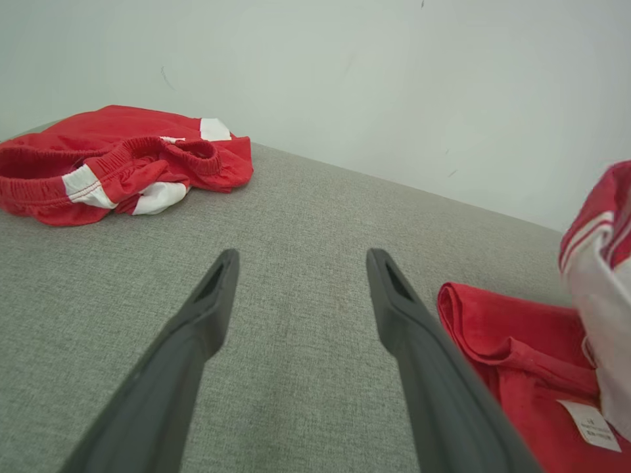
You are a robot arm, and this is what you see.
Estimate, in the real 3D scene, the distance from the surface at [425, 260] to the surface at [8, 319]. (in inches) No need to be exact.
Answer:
11 inches
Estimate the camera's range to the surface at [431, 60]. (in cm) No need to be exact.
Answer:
52 centimeters
